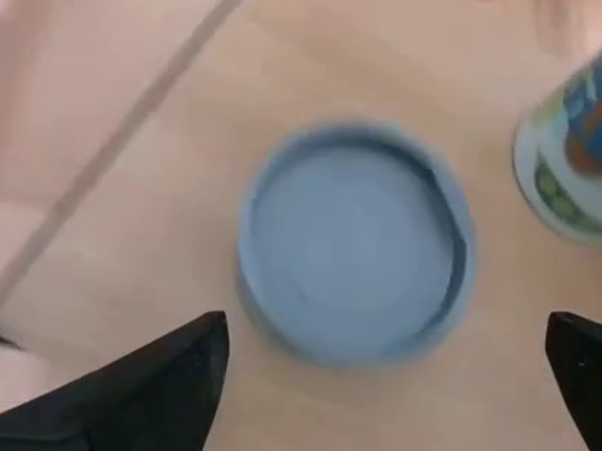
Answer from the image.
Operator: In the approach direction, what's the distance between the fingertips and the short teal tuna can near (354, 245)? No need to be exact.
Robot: I'd say 0.03 meters.
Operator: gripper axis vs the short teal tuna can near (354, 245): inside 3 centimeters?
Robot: Yes.
